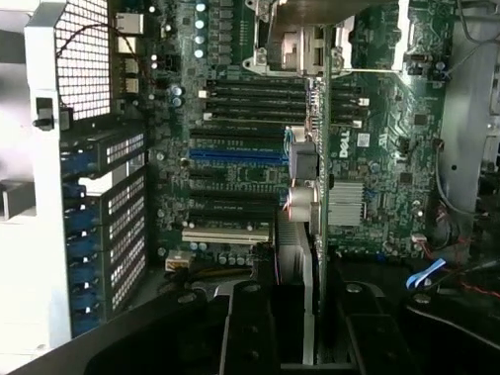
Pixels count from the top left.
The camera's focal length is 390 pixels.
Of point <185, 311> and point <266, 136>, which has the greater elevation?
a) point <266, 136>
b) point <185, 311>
b) point <185, 311>
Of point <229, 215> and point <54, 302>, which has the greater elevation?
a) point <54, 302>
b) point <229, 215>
a) point <54, 302>
